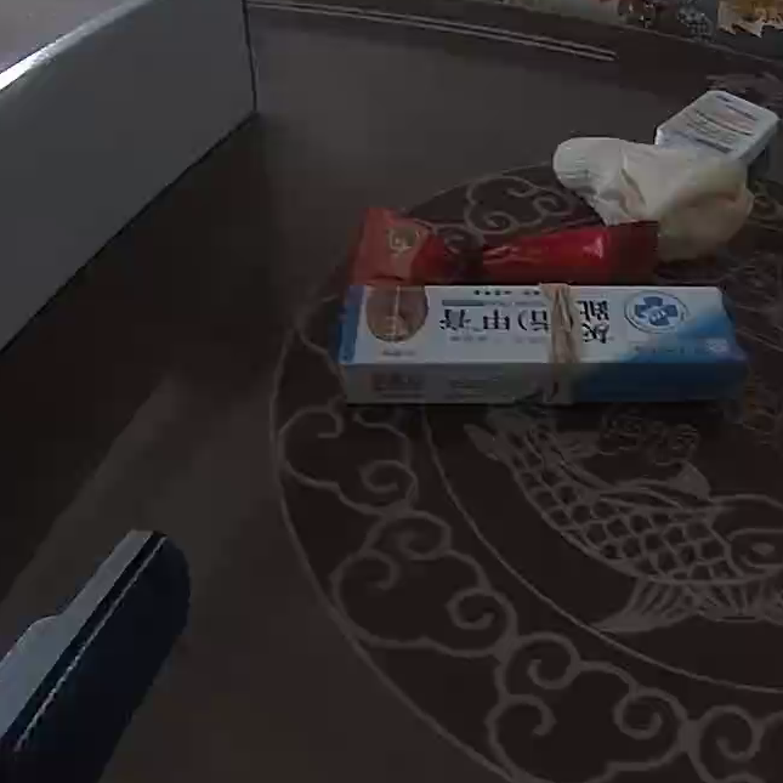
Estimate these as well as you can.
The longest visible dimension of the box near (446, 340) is 14.1 centimetres.
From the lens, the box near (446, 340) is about 25.7 centimetres away.
